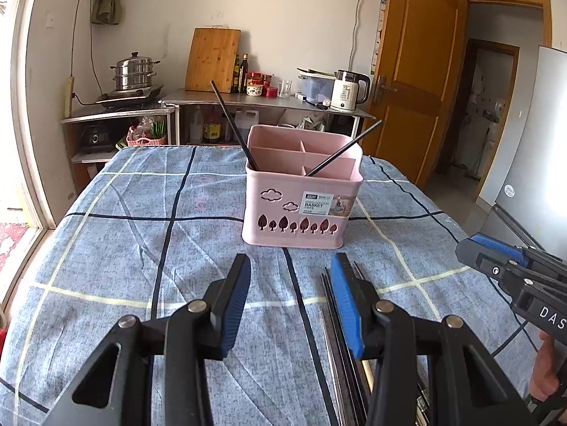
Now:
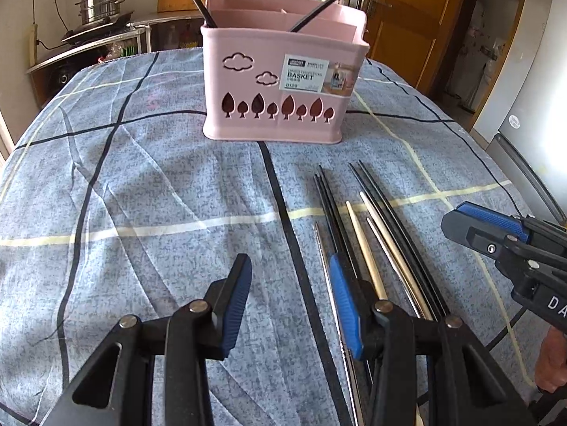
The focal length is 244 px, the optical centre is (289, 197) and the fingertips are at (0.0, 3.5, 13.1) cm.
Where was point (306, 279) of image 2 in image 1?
[313, 340]
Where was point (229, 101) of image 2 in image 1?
[263, 220]
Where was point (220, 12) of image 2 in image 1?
[257, 149]
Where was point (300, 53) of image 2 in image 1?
[313, 190]
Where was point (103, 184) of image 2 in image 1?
[171, 270]
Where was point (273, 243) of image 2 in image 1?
[293, 319]
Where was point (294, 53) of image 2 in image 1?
[310, 190]
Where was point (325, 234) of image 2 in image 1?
[326, 314]
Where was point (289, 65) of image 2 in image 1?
[306, 198]
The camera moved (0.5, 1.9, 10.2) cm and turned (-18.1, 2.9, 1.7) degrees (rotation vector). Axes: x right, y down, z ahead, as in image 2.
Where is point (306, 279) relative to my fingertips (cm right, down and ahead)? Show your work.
Same point in image 1: (313, 340)
Lens distortion: too large to triangulate
Estimated depth ≈ 14.5 cm
Right of the camera ≈ 1.1 cm
Down from the camera ≈ 5.1 cm
Offset = (right, down, depth) - fingertips = (1.1, 5.1, 14.5) - (0.0, 3.5, 13.1) = (1.1, 1.6, 1.4) cm
Would closing now pinch that exact spot? no
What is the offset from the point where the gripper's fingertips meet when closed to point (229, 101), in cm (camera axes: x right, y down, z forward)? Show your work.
Same point in image 1: (263, 220)
Lens distortion: too large to triangulate
Estimated depth ≈ 20.5 cm
Right of the camera ≈ -5.5 cm
Down from the camera ≈ -8.7 cm
Offset = (right, down, depth) - fingertips = (-5.5, -8.7, 20.5) - (0.0, 3.5, 13.1) = (-5.5, -12.2, 7.4) cm
Would closing now pinch that exact spot? no
